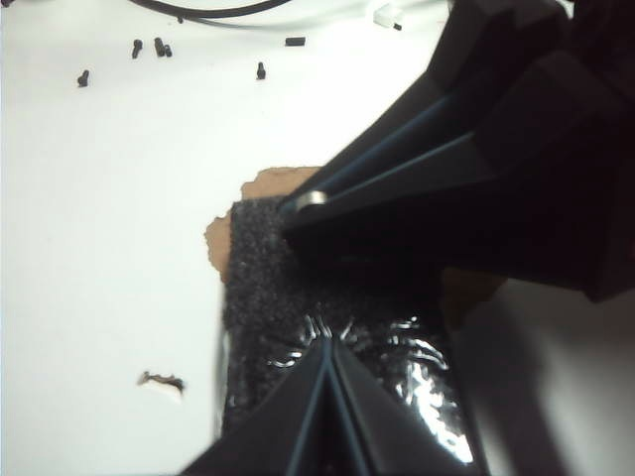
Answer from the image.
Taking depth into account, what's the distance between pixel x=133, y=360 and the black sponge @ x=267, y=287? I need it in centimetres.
6.9

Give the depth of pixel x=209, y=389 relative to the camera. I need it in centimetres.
16.6

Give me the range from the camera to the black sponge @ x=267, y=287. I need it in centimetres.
14.4

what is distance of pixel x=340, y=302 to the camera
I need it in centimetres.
13.9

